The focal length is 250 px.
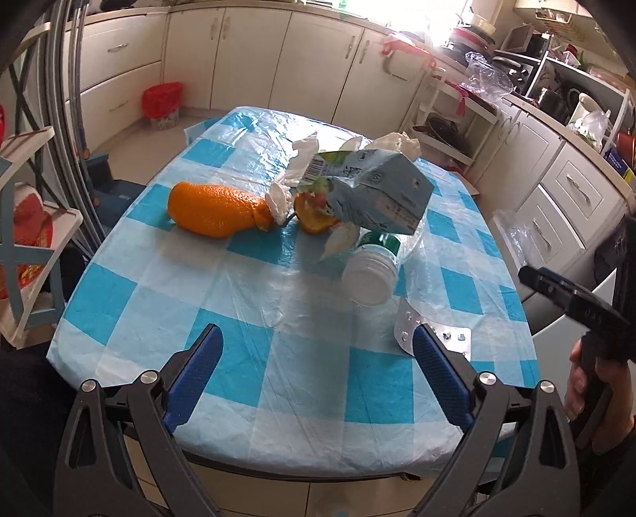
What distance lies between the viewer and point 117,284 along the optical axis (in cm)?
14.4

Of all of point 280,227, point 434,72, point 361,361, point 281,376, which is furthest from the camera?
point 434,72

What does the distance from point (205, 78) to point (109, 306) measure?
1469 mm

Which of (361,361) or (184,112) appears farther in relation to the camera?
(184,112)

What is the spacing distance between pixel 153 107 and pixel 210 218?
4.411 feet

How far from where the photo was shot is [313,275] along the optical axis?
20.6cm

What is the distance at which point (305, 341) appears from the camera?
0.547 ft

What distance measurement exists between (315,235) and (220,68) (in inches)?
54.36

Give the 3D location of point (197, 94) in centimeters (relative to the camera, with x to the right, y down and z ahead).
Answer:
(-71.1, -97.7, 109.2)

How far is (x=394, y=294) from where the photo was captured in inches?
8.47

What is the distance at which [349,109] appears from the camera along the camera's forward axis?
3.756 ft

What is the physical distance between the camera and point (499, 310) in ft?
0.785

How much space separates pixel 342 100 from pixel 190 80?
904 mm

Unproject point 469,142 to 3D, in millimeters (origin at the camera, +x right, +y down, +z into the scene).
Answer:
(833, -634, 1037)

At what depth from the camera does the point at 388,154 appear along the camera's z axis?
14.4cm

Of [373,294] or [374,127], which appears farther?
[374,127]

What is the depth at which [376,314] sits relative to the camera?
19.6 centimetres

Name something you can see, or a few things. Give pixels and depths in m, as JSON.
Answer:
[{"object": "silver pill strip", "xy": [453, 336], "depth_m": 0.192}, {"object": "blue-and-white checked table", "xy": [254, 302], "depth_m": 0.175}, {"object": "orange peel", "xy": [215, 209], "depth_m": 0.186}, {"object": "crushed grey-blue carton", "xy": [388, 195], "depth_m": 0.142}, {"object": "crumpled tissue", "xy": [280, 197], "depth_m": 0.192}, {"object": "plastic bottle", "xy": [372, 273], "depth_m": 0.165}]
